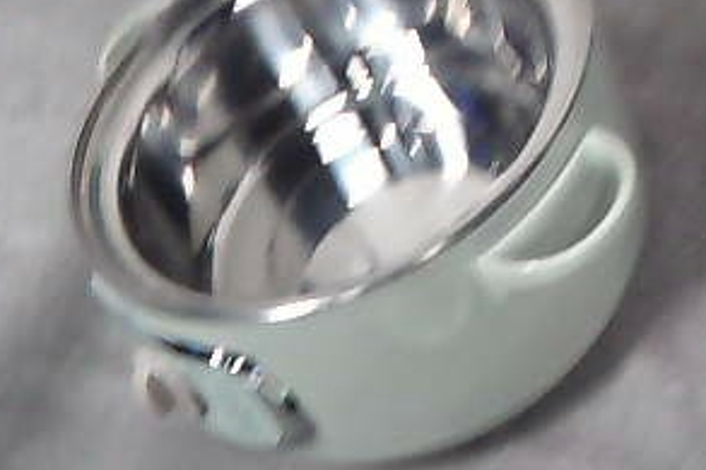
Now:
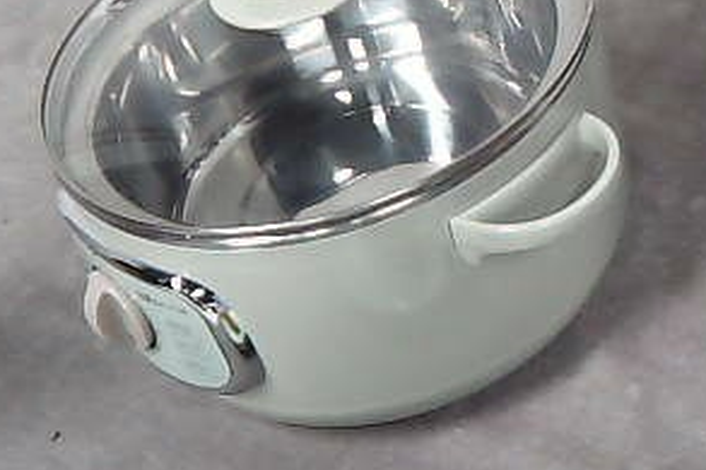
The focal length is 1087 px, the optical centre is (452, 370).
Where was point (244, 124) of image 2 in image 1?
[255, 170]
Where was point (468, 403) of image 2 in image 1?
[513, 421]
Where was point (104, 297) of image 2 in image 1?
[152, 376]
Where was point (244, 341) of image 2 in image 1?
[289, 395]
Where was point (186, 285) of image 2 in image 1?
[227, 356]
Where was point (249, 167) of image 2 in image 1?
[269, 212]
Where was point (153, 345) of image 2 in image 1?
[204, 415]
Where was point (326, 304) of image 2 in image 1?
[360, 361]
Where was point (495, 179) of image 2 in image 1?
[507, 218]
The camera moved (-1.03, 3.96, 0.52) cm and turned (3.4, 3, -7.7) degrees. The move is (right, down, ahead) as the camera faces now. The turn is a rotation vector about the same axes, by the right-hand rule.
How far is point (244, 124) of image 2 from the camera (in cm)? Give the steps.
In image 1: (255, 170)
Lens distortion: small
With the camera's turn undone = (255, 170) rotated by (-3.4, -3, 7.7) degrees = (222, 206)
Shift in y = 206 - 124 = 82 px
Pixels from centre = 206 - 370 = -164 px
Depth = (focal length * move down - pixels from centre * move ahead) / shift = (1087 * 3.96 - (-164) * 0.52) / 82 = (4304.52 - (-85.28)) / 82 = 4389.8 / 82 = 53.5 cm
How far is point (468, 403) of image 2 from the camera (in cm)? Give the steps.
In image 1: (513, 421)
Lens distortion: small
With the camera's turn undone = (513, 421) rotated by (-3.4, -3, 7.7) degrees = (445, 490)
Shift in y = 490 - 403 = 87 px
Pixels from centre = 490 - 370 = 120 px
Depth = (focal length * move down - pixels from centre * move ahead) / shift = (1087 * 3.96 - 120 * 0.52) / 87 = (4304.52 - 62.4) / 87 = 4242.12 / 87 = 48.8 cm
